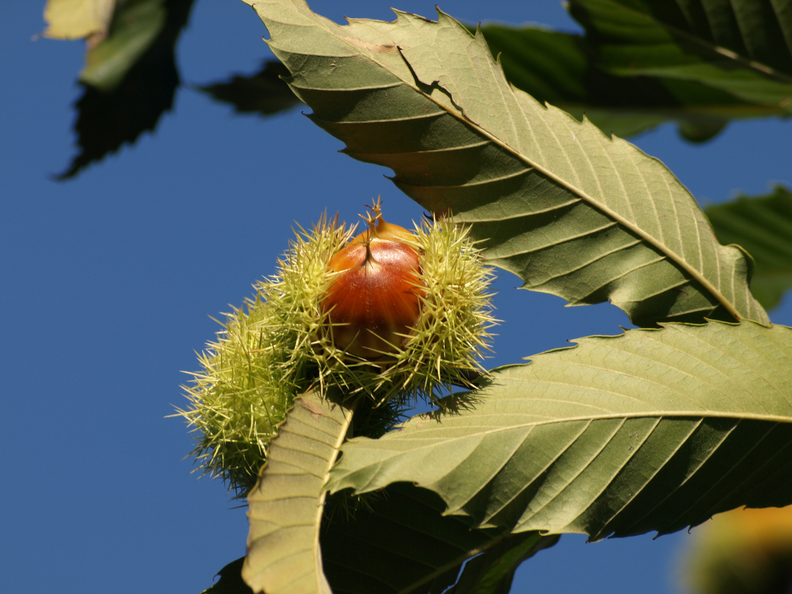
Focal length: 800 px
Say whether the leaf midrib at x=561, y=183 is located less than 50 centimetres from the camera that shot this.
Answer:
yep
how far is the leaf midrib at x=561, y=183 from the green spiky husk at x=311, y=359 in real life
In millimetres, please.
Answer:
75 millimetres
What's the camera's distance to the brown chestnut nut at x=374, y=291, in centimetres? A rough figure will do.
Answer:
18 centimetres
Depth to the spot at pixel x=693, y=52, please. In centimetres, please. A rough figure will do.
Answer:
29 centimetres
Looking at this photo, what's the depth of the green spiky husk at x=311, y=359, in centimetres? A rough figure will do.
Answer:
18 centimetres
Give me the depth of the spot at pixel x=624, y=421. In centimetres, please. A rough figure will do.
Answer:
18 centimetres
